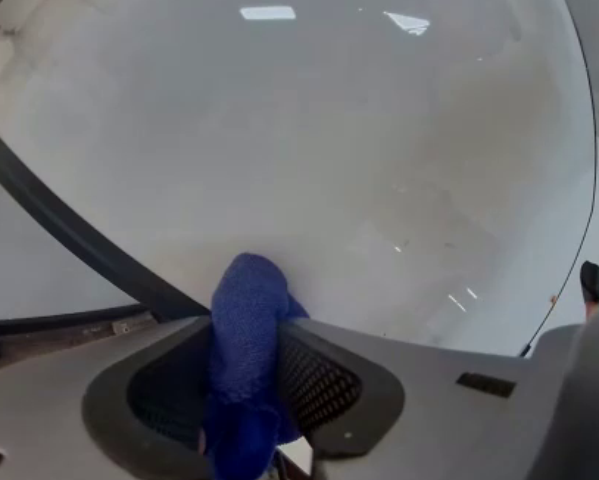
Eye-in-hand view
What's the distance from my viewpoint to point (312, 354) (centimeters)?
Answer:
8.0 cm.
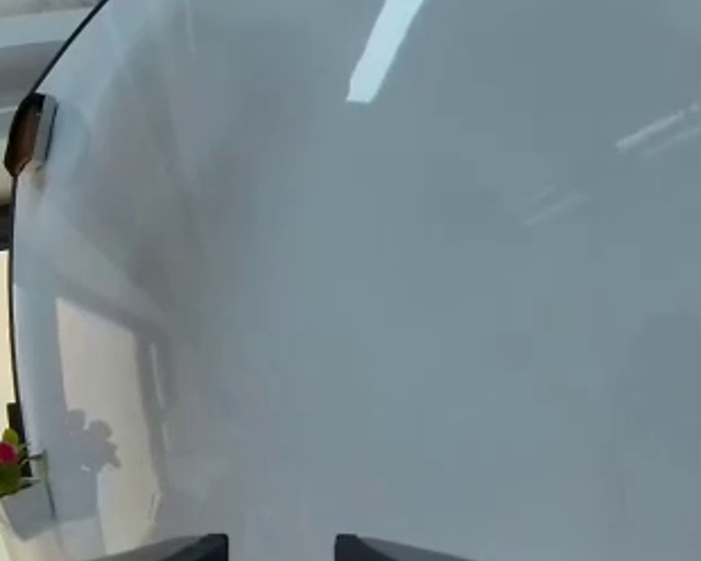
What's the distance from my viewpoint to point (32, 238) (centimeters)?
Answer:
36.6 cm.
